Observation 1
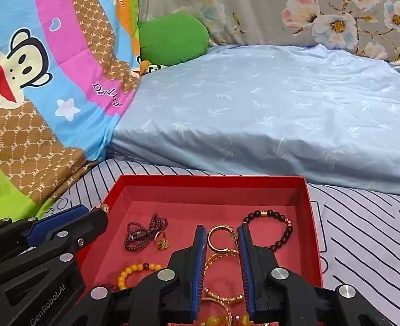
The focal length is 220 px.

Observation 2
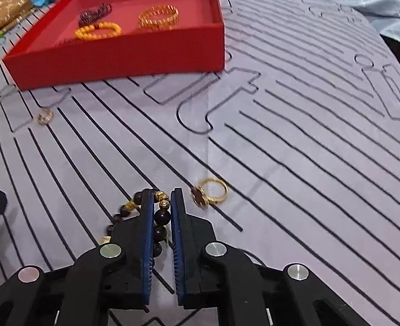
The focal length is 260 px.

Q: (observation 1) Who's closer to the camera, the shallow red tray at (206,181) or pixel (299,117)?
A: shallow red tray at (206,181)
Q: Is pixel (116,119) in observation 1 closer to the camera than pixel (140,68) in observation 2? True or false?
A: false
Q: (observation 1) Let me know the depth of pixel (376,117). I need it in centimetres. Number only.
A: 34.5
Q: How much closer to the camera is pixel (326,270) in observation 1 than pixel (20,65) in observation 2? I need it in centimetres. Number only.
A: 4.3
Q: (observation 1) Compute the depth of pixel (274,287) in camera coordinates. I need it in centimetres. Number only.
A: 6.9
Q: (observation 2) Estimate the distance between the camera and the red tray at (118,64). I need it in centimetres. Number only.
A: 23.3
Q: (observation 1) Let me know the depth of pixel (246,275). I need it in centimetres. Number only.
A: 8.0
